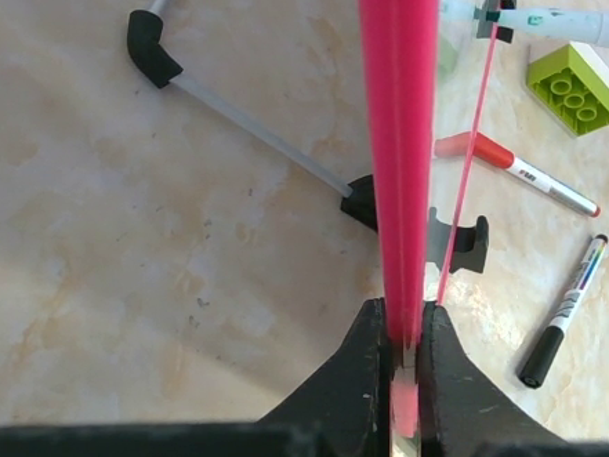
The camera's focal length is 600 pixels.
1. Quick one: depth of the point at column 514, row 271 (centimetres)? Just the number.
31.9
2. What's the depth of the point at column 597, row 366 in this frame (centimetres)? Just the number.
34.7
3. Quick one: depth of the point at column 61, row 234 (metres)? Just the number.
0.189
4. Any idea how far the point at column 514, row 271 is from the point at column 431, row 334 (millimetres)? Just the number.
222
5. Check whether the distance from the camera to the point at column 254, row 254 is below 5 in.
No.
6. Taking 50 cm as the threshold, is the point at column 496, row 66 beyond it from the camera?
No.
